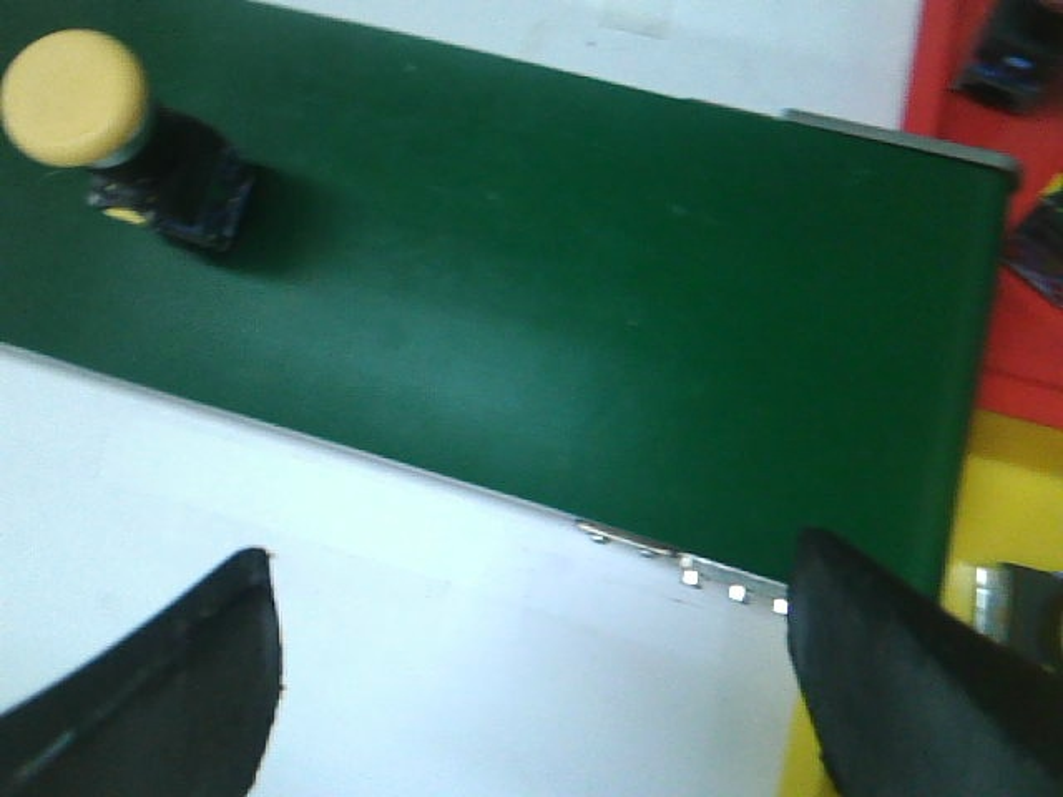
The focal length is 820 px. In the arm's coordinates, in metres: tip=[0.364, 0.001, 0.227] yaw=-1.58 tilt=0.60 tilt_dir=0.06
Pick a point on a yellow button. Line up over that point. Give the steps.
Yellow button: pixel (75, 87)
Going straight down, the gripper lands at: (570, 588)
Error right in the image ~ -0.122 m
Error up in the image ~ 0.130 m
Image right, in the arm's axes = (cos(yaw), sin(yaw)) = (cos(-1.58), sin(-1.58)) = (-0.009, -1.000)
Image up, in the arm's axes = (-sin(yaw), cos(yaw)) = (1.000, -0.009)
Move = error right * image right + error up * image up = -0.122 * (-0.009, -1.000) + 0.130 * (1.000, -0.009) = (0.131, 0.121) m
Target = tip + move = (0.364, 0.001) + (0.131, 0.121) = (0.495, 0.122) m
Length of the move = sqrt(0.131**2 + 0.121**2) = 0.178 m
Lined up to begin with (within 0.02 m)? 0.178 >= 0.02, so no
